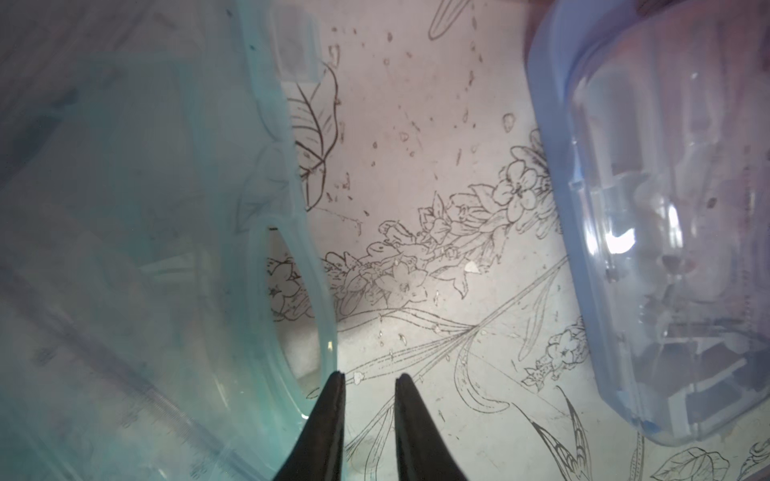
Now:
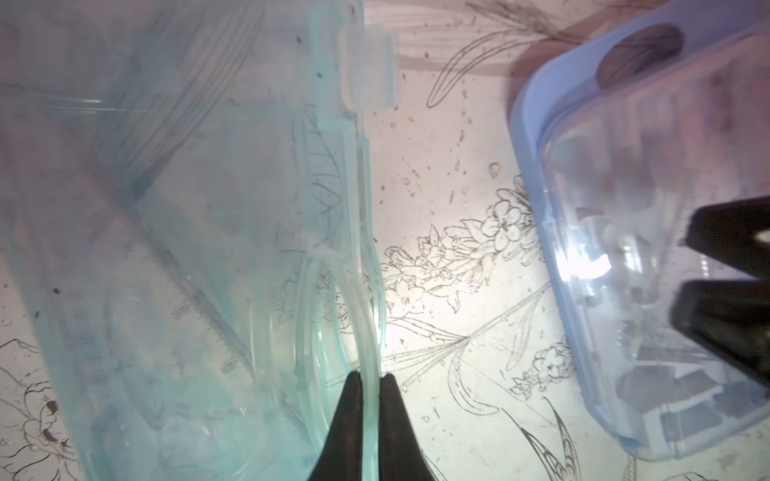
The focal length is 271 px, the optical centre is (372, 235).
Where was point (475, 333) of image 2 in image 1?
[485, 321]
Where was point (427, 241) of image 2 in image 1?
[430, 212]
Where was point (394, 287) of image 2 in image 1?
[390, 272]
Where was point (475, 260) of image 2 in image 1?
[486, 234]
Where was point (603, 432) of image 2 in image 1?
[614, 416]
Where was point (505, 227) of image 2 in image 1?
[520, 193]
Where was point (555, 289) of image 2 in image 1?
[574, 264]
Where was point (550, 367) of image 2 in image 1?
[564, 352]
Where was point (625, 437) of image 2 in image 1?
[646, 423]
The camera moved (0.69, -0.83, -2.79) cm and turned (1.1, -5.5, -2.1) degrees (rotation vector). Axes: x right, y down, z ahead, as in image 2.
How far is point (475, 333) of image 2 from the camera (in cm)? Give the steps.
Match in image 1: (485, 321)
Lens distortion: small
Without the rotation = (485, 321) rotated by (-1.1, 5.5, 2.1) degrees = (514, 336)
Parallax in x = 514 - 475 = 39 px
Pixels from centre = 514 - 372 = 142 px
Depth = (focal length × move right - pixels from centre × move ahead) / parallax = (271 × 0.69 - 142 × (-2.79)) / 39 = (186.99 - (-396.18)) / 39 = 583.17 / 39 = 15.0 cm
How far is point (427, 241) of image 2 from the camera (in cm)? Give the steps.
Match in image 1: (430, 212)
Lens distortion: small
Without the rotation = (430, 212) rotated by (-1.1, 5.5, 2.1) degrees = (458, 219)
Parallax in x = 458 - 427 = 31 px
Pixels from centre = 458 - 372 = 86 px
Depth = (focal length × move right - pixels from centre × move ahead) / parallax = (271 × 0.69 - 86 × (-2.79)) / 31 = (186.99 - (-239.94)) / 31 = 426.93 / 31 = 13.8 cm
